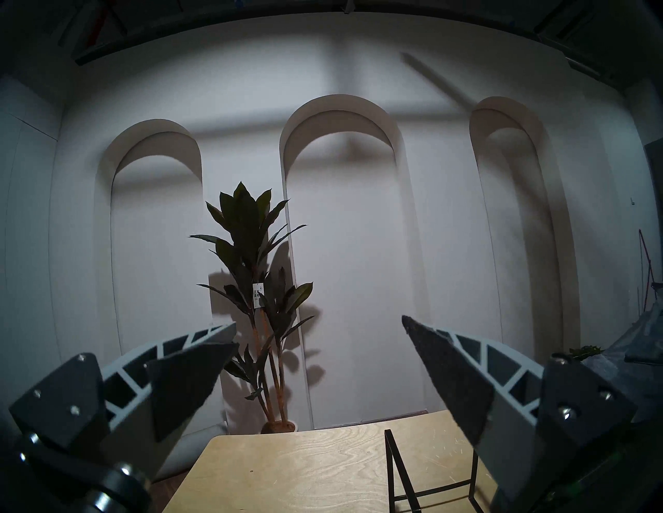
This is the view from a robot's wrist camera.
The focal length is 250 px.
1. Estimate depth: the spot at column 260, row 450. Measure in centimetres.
41.9 cm
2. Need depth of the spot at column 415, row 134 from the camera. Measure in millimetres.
1572 mm
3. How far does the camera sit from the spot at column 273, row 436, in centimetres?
45.9 cm
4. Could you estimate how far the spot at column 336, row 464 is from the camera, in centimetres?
36.7 cm
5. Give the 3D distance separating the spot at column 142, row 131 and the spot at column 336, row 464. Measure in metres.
2.132 m
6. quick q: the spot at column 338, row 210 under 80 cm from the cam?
no
